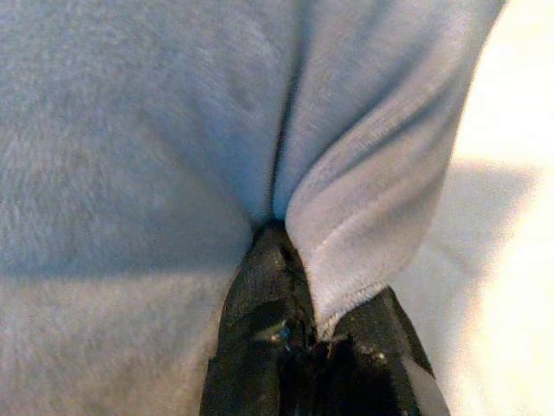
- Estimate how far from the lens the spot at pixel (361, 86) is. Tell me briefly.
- It's roughly 8.2 cm from the lens.
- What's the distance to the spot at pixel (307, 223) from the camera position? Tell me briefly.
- It's about 7.8 cm away.
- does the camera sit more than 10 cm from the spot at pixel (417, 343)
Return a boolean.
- False
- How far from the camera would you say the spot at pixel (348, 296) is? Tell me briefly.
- I'd say 6.9 cm.
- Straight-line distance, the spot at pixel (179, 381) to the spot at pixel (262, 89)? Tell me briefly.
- That's roughly 6.2 cm.
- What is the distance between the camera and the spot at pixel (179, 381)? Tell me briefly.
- Depth: 7.0 cm.
